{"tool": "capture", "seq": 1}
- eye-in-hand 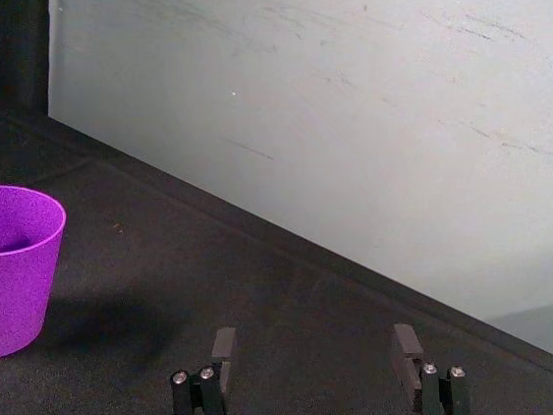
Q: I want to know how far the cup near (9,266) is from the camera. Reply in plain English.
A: The cup near (9,266) is at a depth of 18.3 centimeters.
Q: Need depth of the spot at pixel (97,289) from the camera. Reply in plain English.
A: The estimated depth of the spot at pixel (97,289) from the camera is 29.6 centimeters.
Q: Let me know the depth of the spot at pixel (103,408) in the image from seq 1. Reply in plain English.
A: As far as I can tell, the spot at pixel (103,408) in the image from seq 1 is 22.7 centimeters from the camera.
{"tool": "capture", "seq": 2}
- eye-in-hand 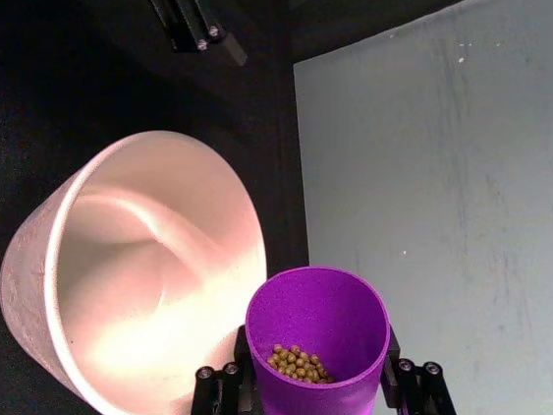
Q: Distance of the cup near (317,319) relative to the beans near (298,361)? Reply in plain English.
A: The real-world distance between the beans near (298,361) and the cup near (317,319) is approximately 2.0 centimeters.
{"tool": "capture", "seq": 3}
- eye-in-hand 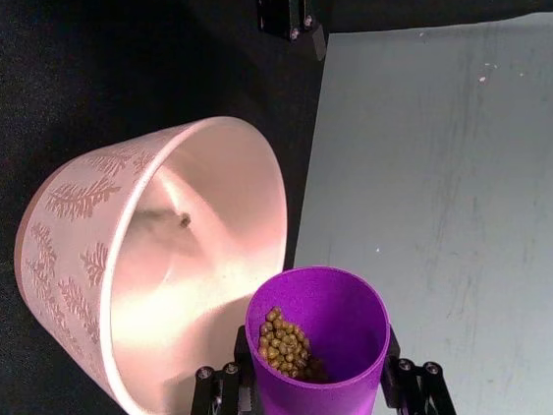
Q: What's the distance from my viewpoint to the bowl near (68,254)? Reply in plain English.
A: The depth at the bowl near (68,254) is 13.3 centimeters.
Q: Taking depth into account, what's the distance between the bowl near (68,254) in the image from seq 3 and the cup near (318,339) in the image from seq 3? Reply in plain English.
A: The segment joining the bowl near (68,254) in the image from seq 3 and the cup near (318,339) in the image from seq 3 has a length of 10.3 centimeters.
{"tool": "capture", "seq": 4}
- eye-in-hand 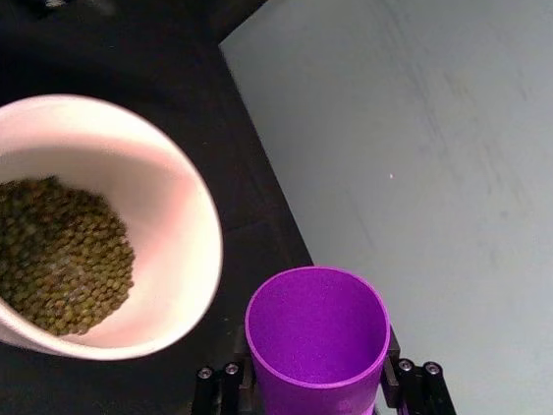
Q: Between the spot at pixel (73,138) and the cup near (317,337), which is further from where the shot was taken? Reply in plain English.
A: Of the cup near (317,337) and the spot at pixel (73,138), the one with the larger depth is the spot at pixel (73,138).
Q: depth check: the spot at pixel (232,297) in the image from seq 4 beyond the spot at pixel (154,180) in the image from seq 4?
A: Yes.
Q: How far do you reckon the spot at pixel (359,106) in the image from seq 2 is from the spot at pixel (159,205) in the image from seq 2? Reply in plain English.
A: The 3D distance between the spot at pixel (359,106) in the image from seq 2 and the spot at pixel (159,205) in the image from seq 2 comes to 58.6 centimeters.
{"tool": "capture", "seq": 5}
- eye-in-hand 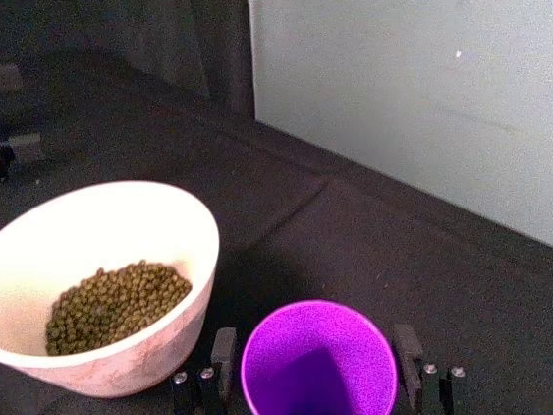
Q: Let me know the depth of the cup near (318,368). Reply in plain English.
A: The range from the camera to the cup near (318,368) is 20.1 centimeters.
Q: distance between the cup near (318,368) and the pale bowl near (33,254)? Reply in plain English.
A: From the cup near (318,368) to the pale bowl near (33,254) it is 18.8 centimeters.
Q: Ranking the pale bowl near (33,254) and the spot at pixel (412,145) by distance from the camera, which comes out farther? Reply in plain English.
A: Between the pale bowl near (33,254) and the spot at pixel (412,145), the greater distance from the camera belongs to the spot at pixel (412,145).
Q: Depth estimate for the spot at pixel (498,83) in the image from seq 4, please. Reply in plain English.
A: The distance between the lens and the spot at pixel (498,83) in the image from seq 4 is 57.3 centimeters.
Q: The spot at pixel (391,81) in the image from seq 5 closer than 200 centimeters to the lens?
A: Yes.
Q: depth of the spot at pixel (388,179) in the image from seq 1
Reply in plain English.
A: The estimated depth of the spot at pixel (388,179) in the image from seq 1 from the camera is 68.0 centimeters.
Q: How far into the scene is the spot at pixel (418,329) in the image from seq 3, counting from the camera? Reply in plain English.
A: The estimated depth of the spot at pixel (418,329) in the image from seq 3 from the camera is 66.2 centimeters.
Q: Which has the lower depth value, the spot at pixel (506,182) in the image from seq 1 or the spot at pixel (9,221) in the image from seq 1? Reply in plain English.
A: Between the spot at pixel (506,182) in the image from seq 1 and the spot at pixel (9,221) in the image from seq 1, the lens is nearest to the spot at pixel (9,221) in the image from seq 1.
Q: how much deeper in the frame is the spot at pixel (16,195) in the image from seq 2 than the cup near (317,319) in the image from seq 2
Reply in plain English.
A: Relative to the cup near (317,319) in the image from seq 2, the spot at pixel (16,195) in the image from seq 2 is further back by 3.1 centimeters.
